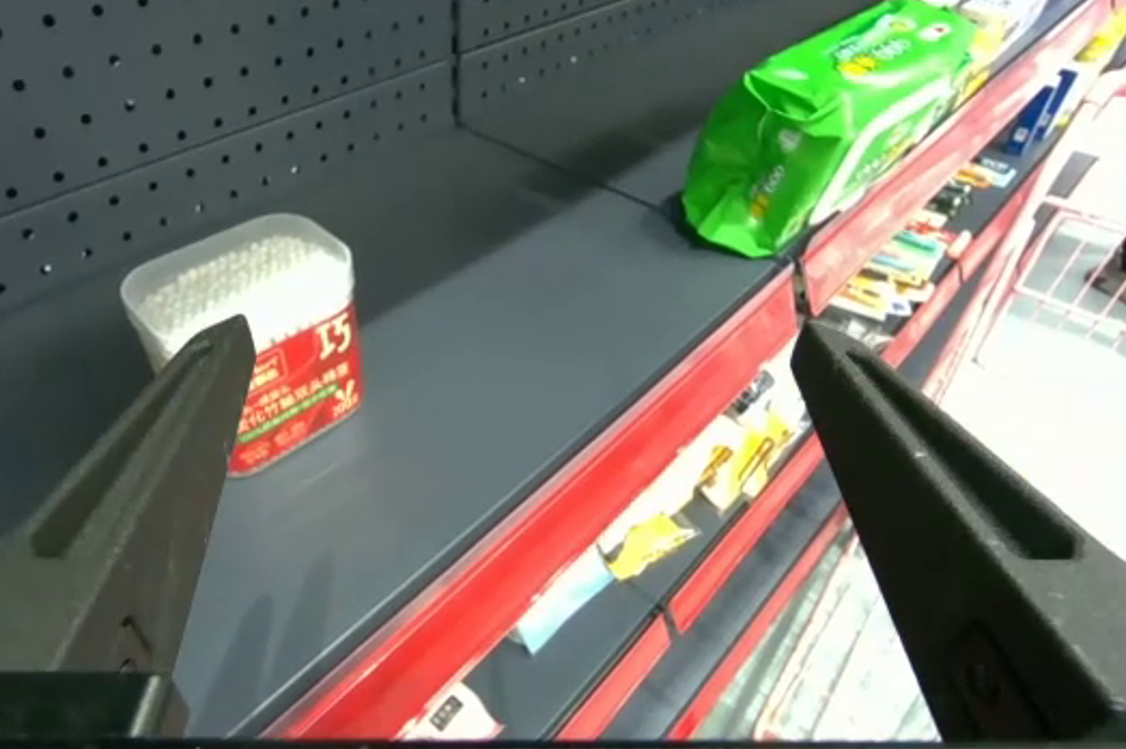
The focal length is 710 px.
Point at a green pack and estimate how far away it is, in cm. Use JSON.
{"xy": [821, 117], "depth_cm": 37.6}
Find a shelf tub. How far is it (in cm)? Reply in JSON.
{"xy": [302, 373], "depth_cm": 31.1}
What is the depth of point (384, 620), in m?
0.28
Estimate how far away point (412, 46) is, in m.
0.57
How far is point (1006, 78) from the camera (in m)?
0.68
